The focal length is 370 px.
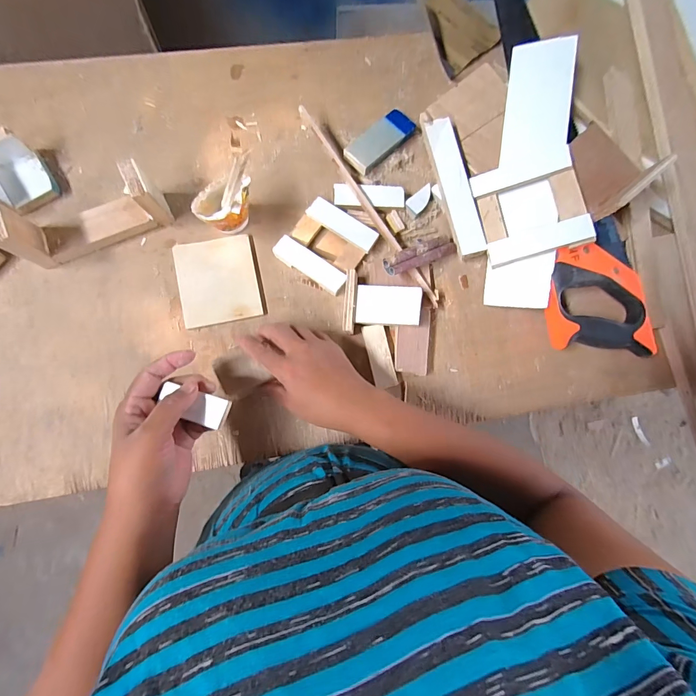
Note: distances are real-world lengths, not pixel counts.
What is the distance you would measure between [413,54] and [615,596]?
0.616m

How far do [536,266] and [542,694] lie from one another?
0.396 metres

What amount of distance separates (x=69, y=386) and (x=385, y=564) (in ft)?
1.296

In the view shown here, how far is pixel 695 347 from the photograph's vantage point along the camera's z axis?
452 millimetres

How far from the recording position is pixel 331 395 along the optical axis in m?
0.358

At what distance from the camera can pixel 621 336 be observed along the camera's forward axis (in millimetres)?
431

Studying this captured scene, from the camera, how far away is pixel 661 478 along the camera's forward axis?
1.247 metres

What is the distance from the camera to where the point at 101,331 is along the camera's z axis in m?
0.423

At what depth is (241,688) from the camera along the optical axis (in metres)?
0.167

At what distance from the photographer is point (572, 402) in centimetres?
45.3

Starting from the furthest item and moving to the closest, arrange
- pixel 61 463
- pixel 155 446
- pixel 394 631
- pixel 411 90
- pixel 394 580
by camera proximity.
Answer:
pixel 411 90, pixel 61 463, pixel 155 446, pixel 394 580, pixel 394 631

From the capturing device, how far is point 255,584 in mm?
212

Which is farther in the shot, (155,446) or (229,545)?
(155,446)

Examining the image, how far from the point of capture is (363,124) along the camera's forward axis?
0.478 m

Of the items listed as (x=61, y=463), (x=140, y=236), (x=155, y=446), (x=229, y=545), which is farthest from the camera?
(x=140, y=236)

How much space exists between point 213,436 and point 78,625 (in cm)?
18.5

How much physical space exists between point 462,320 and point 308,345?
0.206 metres

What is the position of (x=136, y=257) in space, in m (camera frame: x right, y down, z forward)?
(-0.252, -0.107, 0.440)

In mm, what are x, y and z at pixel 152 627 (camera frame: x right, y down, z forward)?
(-109, 155, 205)

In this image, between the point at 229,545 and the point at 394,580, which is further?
the point at 229,545

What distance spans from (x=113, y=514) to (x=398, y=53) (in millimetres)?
619

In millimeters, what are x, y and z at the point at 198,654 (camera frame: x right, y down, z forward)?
(-74, 152, 184)

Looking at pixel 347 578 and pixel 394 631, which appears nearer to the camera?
pixel 394 631
